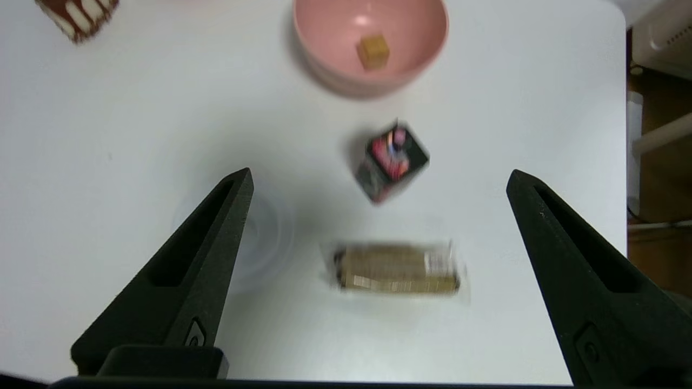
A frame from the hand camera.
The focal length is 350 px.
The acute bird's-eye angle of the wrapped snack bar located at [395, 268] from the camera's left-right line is 0°.
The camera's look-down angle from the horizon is 72°.
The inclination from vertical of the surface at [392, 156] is 89°.
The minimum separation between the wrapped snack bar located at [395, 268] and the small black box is 3.6 cm.
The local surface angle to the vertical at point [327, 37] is 54°.
